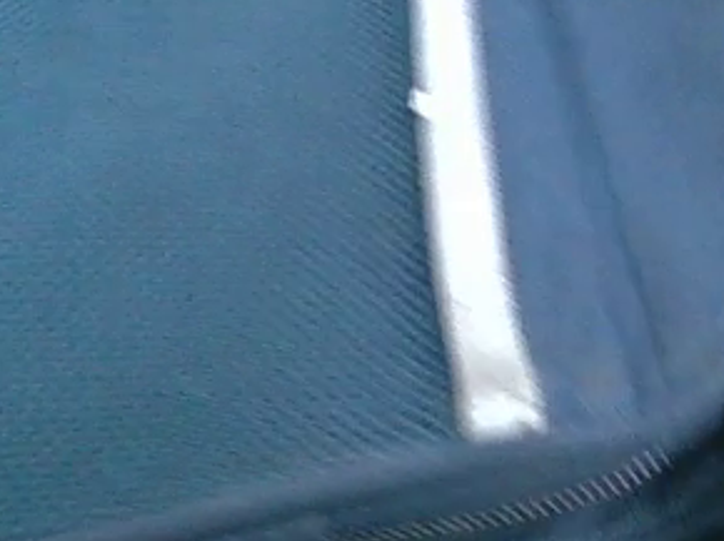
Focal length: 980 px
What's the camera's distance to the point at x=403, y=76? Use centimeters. 16.9 cm
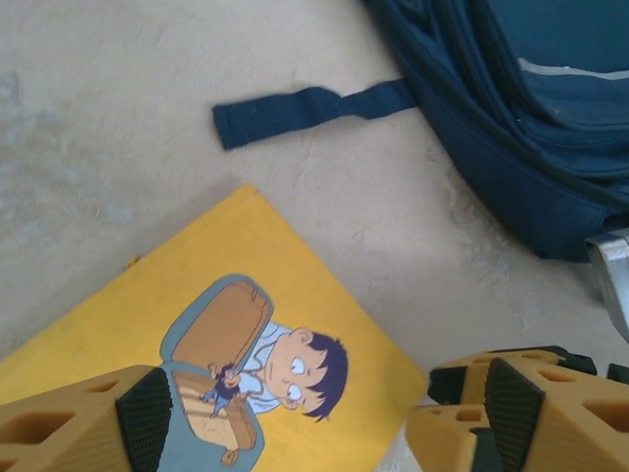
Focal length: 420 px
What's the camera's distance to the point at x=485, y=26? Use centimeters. 28.1 cm
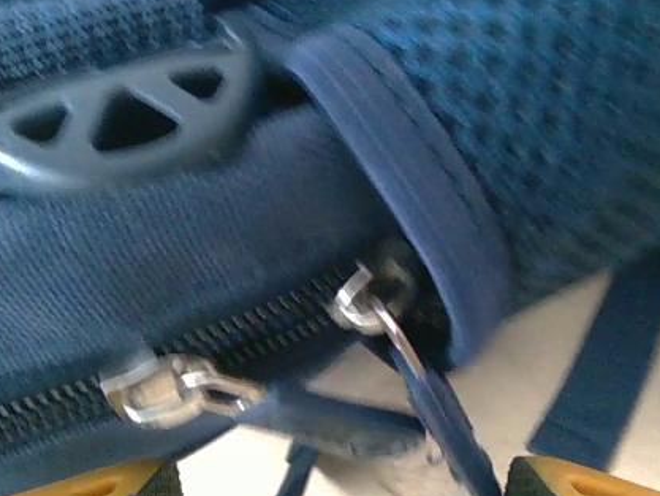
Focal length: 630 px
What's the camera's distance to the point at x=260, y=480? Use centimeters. 28.9 cm
